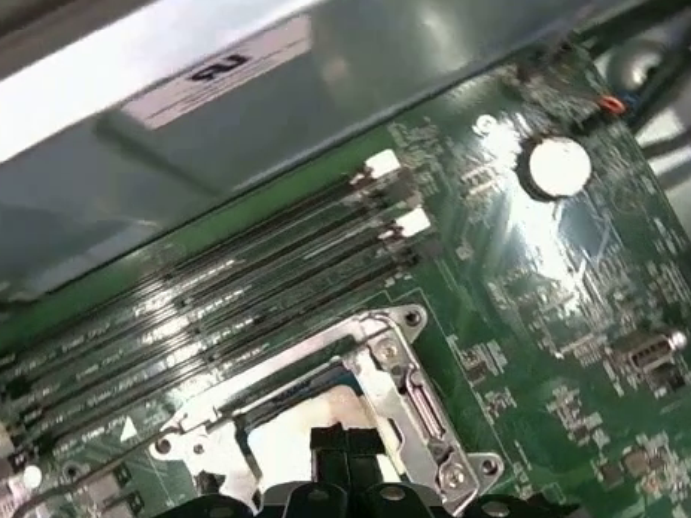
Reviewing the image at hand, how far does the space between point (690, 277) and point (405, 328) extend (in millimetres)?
100

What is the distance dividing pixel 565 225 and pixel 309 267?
89 millimetres

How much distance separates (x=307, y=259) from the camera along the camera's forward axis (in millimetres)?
201

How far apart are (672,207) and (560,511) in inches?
4.33

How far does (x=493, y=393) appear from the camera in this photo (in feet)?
0.678

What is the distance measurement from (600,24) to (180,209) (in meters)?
0.168

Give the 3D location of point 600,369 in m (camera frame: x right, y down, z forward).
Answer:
(0.087, 0.038, 0.208)

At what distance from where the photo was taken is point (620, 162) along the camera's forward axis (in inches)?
8.17

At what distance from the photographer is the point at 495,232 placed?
206 mm

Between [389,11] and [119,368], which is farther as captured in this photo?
[119,368]

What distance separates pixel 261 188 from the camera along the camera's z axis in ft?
0.657

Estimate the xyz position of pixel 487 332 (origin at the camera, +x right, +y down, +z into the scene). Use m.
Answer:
(0.048, 0.025, 0.206)

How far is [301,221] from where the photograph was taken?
20.0 centimetres

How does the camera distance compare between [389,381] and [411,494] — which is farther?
[389,381]

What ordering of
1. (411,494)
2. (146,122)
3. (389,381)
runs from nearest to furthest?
1. (146,122)
2. (411,494)
3. (389,381)

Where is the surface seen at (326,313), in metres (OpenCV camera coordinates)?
(-0.007, 0.018, 0.202)

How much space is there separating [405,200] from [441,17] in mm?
84

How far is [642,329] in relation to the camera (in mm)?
209

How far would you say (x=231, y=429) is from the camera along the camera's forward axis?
196 mm

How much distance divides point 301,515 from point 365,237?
0.108m

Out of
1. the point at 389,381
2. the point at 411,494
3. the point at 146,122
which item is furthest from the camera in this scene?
the point at 389,381

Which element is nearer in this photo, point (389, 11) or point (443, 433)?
point (389, 11)

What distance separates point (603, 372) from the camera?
0.209 meters
